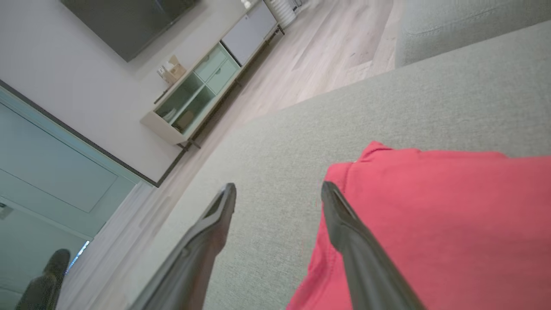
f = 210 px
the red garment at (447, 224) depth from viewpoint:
0.10 m
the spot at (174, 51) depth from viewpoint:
2.10 m
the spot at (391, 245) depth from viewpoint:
0.12 m
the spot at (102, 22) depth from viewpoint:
1.66 m
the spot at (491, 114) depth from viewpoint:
0.16 m
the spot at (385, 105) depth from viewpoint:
0.24 m
